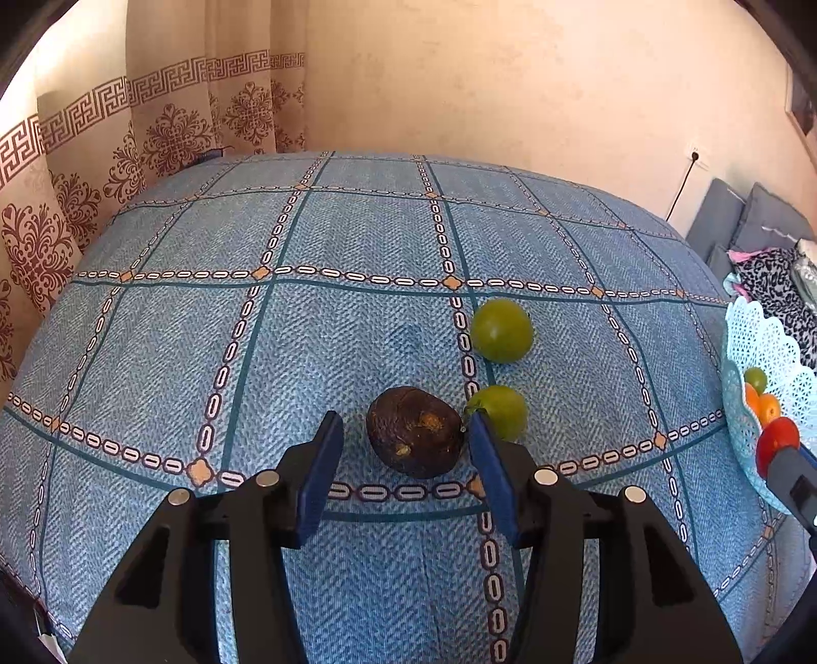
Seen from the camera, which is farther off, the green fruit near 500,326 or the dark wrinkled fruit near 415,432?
The green fruit is further away.
